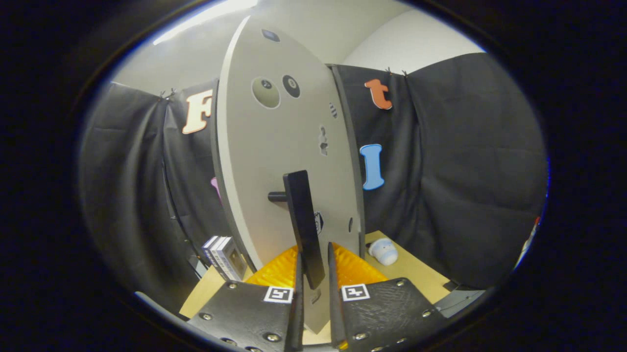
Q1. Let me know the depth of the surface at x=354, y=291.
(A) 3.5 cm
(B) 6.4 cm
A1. B

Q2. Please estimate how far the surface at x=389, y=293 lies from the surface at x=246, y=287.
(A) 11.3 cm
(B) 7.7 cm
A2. B

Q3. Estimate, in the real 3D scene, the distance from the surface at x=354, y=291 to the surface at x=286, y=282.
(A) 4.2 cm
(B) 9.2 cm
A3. A

